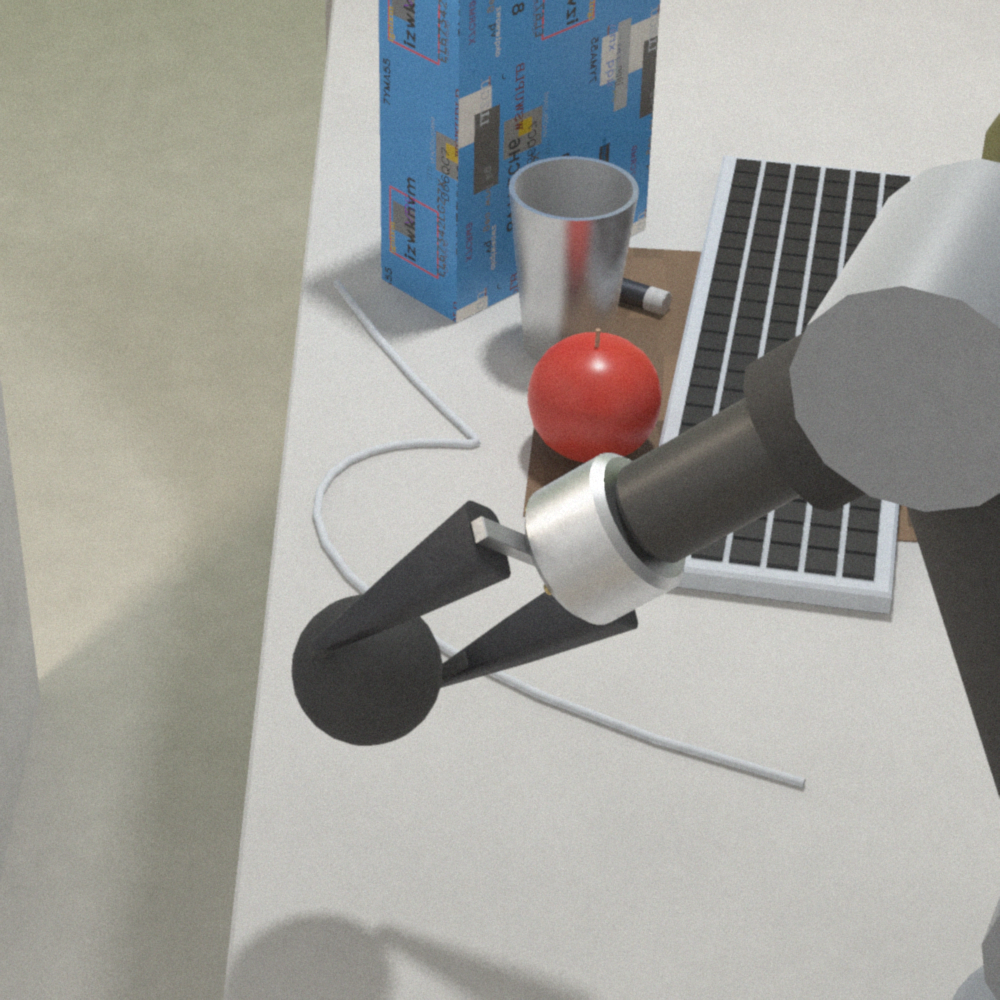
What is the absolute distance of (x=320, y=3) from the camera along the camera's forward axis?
11.514ft

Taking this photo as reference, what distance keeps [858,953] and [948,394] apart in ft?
1.164

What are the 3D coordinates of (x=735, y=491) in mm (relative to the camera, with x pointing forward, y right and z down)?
(890, 87, -3)

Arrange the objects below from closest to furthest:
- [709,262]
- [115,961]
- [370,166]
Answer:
1. [709,262]
2. [370,166]
3. [115,961]

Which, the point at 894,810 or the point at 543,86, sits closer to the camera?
the point at 894,810

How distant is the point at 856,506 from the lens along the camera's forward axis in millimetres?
1255

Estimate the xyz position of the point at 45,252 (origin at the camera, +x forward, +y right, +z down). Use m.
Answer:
(2.939, -0.552, -0.301)

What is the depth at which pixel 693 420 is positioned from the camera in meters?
1.314

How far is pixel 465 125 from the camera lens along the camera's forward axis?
134.4 cm

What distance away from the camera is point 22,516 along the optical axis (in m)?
2.517

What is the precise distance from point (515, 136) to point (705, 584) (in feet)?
1.023

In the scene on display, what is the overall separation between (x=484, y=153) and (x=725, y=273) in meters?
0.170

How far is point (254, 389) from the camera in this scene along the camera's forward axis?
2.713m

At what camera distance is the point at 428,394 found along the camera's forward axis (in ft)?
4.436

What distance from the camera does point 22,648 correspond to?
2196 millimetres

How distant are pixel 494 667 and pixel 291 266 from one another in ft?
6.465

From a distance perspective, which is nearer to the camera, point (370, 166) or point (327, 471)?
point (327, 471)

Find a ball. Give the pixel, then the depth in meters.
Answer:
(368, 680), 0.968 meters
